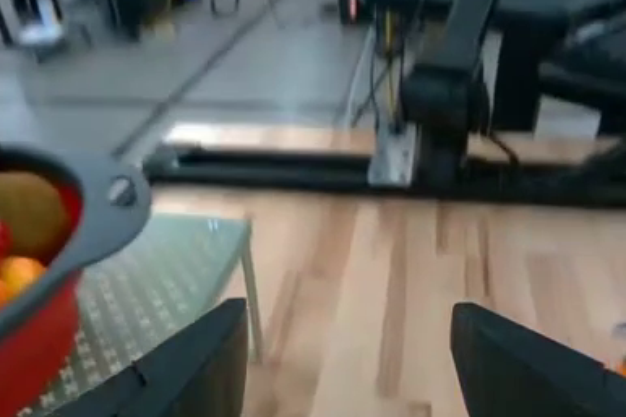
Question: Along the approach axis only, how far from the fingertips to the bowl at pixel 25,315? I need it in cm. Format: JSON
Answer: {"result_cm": 7.6}

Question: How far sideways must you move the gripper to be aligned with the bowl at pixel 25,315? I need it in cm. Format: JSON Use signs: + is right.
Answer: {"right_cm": -11.4}

